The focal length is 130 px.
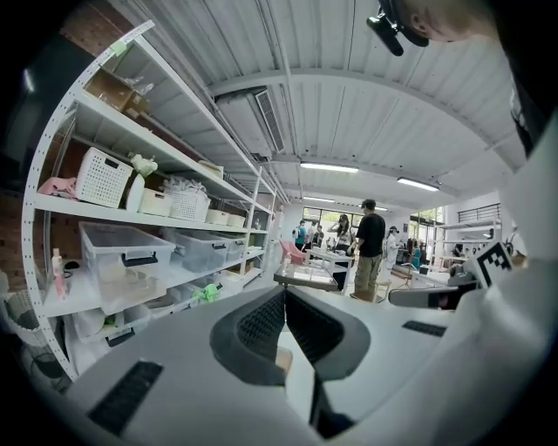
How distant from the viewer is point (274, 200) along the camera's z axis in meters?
2.833

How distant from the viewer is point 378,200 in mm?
4091

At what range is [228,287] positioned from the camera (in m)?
1.343

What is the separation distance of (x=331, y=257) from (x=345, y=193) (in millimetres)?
3145

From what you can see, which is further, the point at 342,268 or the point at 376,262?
the point at 342,268

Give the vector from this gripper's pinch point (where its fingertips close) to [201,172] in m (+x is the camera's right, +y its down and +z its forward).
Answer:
(-0.598, -0.430, 0.749)

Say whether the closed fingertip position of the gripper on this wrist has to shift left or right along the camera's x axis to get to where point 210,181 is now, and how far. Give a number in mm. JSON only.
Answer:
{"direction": "left", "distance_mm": 635}

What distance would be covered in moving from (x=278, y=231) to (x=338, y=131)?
4.117 meters

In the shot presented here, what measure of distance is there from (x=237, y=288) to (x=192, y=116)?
1812 millimetres

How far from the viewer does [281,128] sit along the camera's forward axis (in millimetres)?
2098

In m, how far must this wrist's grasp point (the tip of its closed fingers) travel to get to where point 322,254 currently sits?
2.274

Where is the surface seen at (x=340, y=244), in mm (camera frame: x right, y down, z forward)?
(1202, 448, 2503)

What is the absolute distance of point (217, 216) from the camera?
4.129 ft

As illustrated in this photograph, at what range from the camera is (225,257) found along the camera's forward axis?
1241 mm

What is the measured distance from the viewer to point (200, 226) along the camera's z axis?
0.947 meters

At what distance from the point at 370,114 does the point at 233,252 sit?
2.654 m

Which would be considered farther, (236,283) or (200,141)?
(236,283)

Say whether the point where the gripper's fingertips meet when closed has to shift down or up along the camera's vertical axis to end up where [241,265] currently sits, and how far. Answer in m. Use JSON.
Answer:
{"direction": "down", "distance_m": 0.560}

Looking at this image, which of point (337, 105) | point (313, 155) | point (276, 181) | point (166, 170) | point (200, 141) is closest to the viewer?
point (166, 170)

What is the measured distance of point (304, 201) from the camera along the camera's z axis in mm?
5292

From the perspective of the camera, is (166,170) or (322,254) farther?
(322,254)

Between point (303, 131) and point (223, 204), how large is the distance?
6.210ft

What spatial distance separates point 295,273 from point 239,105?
2156 mm

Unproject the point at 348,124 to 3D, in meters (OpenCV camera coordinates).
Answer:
(1.068, -1.564, 1.662)

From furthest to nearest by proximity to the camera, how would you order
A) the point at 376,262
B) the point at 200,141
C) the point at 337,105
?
the point at 376,262, the point at 337,105, the point at 200,141

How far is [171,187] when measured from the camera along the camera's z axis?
79.4 centimetres

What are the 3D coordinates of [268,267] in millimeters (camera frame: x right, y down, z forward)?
(-339, 1204, 3338)
